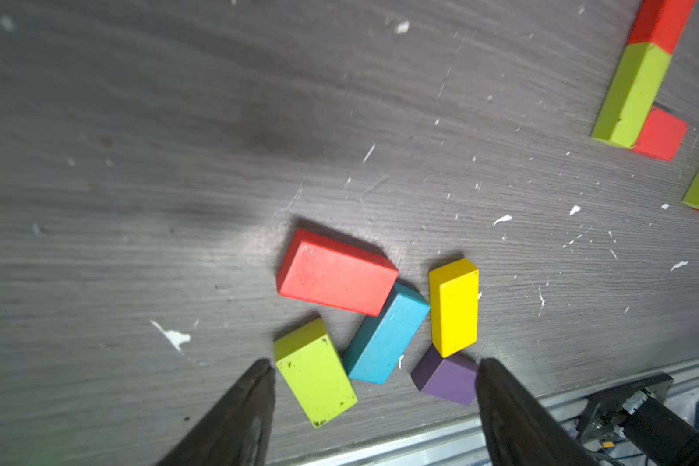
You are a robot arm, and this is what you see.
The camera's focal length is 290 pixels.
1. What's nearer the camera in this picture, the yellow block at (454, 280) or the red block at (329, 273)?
the red block
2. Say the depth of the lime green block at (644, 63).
7 inches
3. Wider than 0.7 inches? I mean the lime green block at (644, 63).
yes
